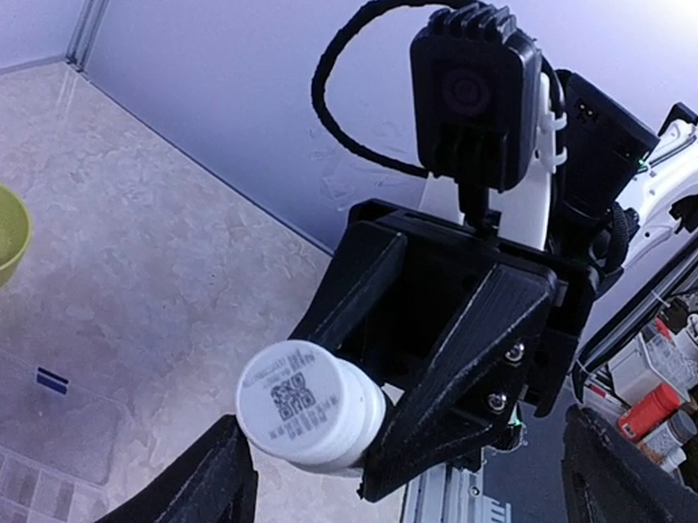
Horizontal alignment with the white bottle @ (312,410) requires moving which way, left or right? Answer: Left
